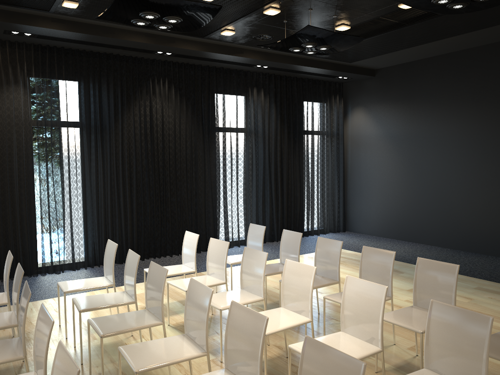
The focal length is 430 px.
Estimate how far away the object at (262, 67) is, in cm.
835.3
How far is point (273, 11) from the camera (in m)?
5.599
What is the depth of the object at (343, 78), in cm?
958.9
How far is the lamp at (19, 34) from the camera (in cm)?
603.3
